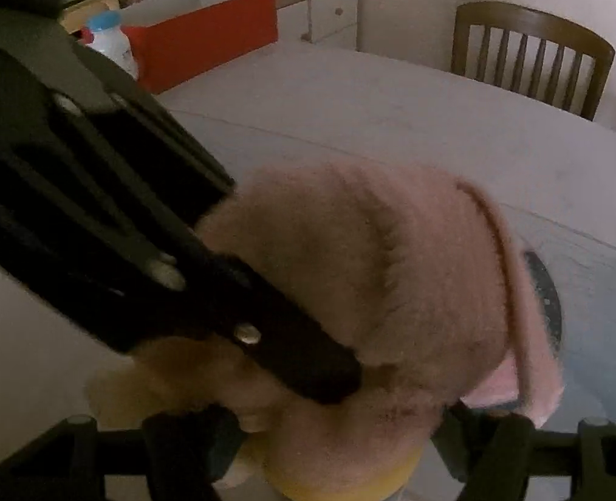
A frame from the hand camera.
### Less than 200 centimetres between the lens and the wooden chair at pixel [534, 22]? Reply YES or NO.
YES

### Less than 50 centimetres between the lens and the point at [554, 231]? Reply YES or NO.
YES

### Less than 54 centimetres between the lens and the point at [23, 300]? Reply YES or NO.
YES

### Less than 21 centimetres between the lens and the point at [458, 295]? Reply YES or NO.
YES

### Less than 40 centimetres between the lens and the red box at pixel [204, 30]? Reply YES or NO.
NO

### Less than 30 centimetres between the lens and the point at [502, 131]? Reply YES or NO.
NO

